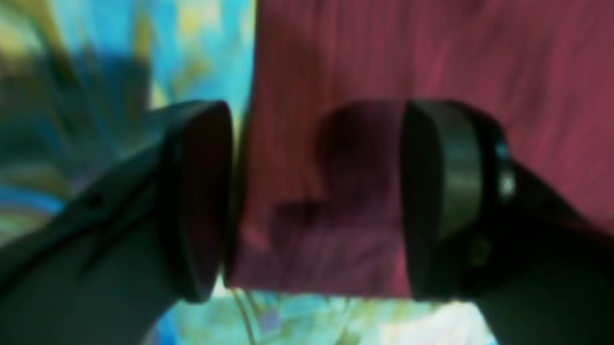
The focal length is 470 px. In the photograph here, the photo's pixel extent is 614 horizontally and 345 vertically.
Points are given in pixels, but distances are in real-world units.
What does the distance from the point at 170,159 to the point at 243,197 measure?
51 mm

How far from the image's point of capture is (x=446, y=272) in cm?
8.9

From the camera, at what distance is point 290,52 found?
13.2 centimetres

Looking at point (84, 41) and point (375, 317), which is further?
point (375, 317)

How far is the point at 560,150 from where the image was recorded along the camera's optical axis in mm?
150

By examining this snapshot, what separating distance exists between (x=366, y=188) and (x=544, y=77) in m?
0.068

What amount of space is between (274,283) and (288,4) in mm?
80

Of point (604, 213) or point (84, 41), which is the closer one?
point (84, 41)

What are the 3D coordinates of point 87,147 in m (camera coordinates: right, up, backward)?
(-0.058, 0.007, -0.128)

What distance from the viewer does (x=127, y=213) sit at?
8.0 centimetres

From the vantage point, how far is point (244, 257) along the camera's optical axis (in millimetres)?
139

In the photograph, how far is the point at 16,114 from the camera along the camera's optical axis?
0.124 meters

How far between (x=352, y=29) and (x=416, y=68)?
0.022 meters

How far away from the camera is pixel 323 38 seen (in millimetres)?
132

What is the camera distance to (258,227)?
0.138m

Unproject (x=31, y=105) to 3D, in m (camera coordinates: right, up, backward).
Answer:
(-0.070, 0.017, -0.124)

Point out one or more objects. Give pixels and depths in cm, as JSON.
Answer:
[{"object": "t-shirt", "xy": [549, 18], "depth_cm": 14.3}]
